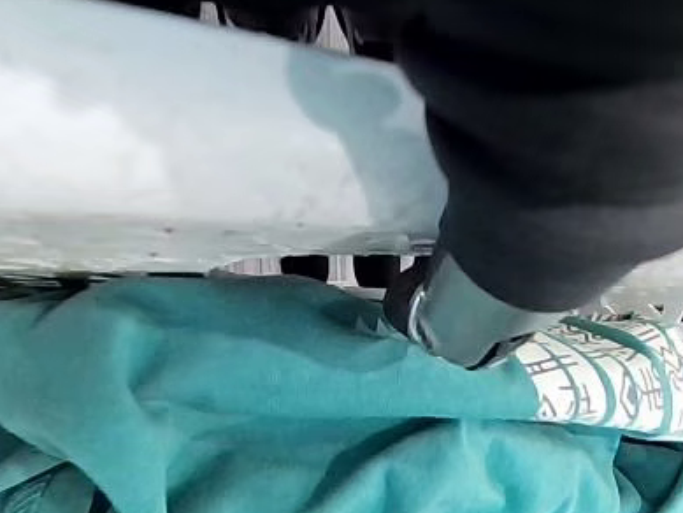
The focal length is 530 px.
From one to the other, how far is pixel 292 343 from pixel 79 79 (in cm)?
7.1

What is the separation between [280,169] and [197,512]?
0.269ft

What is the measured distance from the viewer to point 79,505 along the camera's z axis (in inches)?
4.58

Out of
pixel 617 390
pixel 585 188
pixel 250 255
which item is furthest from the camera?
pixel 617 390

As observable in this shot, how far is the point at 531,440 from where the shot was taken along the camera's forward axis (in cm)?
13.9

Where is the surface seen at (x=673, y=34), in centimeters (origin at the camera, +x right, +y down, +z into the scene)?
(2.6, -1.8, 4.3)

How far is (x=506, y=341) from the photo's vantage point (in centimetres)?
8.8

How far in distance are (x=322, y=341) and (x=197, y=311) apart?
0.028m

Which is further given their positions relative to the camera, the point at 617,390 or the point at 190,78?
the point at 617,390

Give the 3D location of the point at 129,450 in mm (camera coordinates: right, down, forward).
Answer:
(-41, 38, 103)

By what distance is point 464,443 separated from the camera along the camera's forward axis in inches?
4.90

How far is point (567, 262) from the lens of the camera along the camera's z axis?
0.066 meters

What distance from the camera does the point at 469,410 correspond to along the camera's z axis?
0.123 meters

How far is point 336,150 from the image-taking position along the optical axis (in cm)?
6.9

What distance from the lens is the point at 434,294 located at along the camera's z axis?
8.8 centimetres

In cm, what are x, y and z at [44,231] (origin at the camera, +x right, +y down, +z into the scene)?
(-3.7, -0.3, 6.8)

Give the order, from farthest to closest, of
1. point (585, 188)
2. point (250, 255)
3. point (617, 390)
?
point (617, 390)
point (250, 255)
point (585, 188)

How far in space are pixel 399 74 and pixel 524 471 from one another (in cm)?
11.3

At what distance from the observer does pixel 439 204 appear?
0.256 ft

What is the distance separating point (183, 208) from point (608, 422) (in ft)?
0.446

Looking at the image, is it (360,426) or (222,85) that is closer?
(222,85)

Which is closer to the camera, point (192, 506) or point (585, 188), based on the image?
point (585, 188)

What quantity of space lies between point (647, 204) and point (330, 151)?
3.7cm
